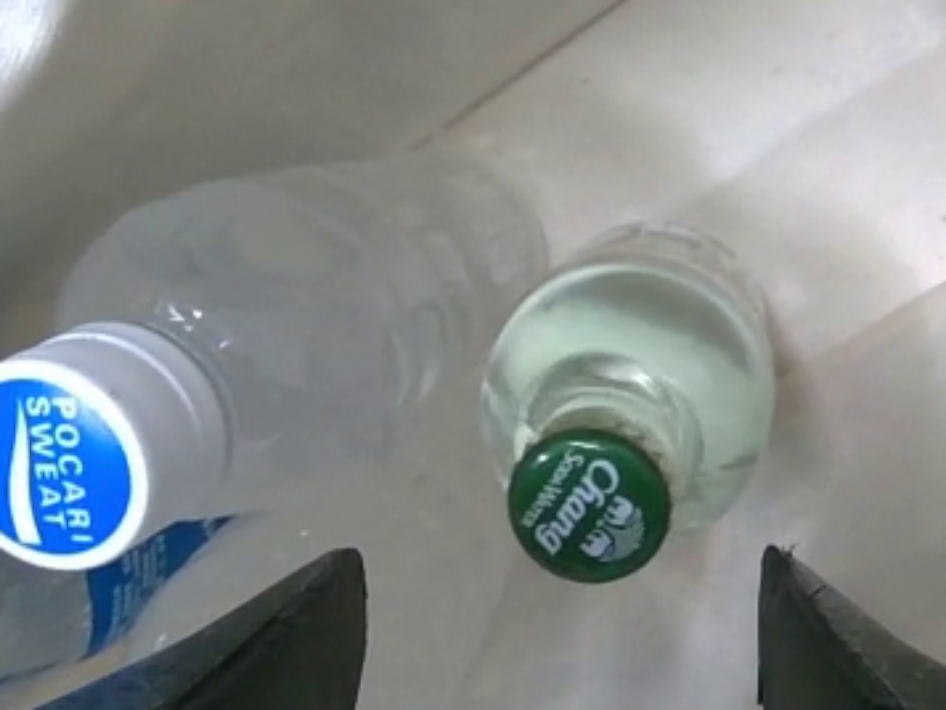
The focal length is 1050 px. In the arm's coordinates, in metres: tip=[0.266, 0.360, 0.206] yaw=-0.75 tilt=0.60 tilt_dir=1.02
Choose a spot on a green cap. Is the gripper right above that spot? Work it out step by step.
Green cap: at (586, 496)
Spot straight below the gripper: (580, 518)
Error right in the picture: about 0.001 m
Error up in the picture: about 0.004 m
Picture right, in the arm's axes = (cos(yaw), sin(yaw)) = (cos(-0.75), sin(-0.75)) = (0.732, -0.682)
Picture up, in the arm's axes = (-sin(yaw), cos(yaw)) = (0.682, 0.732)
Move = error right * picture right + error up * picture up = 0.001 * (0.732, -0.682) + 0.004 * (0.682, 0.732) = (0.003, 0.002) m
Target = tip + move = (0.266, 0.360) + (0.003, 0.002) = (0.269, 0.362) m
Distance to move = sqrt(0.003^2 + 0.002^2) = 0.004 m
Lined up (within 0.02 m)? 0.004 < 0.02, so yes
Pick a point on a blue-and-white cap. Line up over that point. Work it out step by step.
Blue-and-white cap: at (86, 443)
Spot straight below the gripper: (580, 518)
Error right in the picture: about -0.059 m
Error up in the picture: about 0.022 m
Picture right, in the arm's axes = (cos(yaw), sin(yaw)) = (cos(-0.75), sin(-0.75)) = (0.732, -0.682)
Picture up, in the arm's axes = (-sin(yaw), cos(yaw)) = (0.682, 0.732)
Move = error right * picture right + error up * picture up = -0.059 * (0.732, -0.682) + 0.022 * (0.682, 0.732) = (-0.028, 0.056) m
Target = tip + move = (0.266, 0.360) + (-0.028, 0.056) = (0.238, 0.416) m
Distance to move = sqrt((-0.028)^2 + 0.056^2) = 0.063 m
Lined up before the move (within 0.02 m)? 0.063 >= 0.02, so no
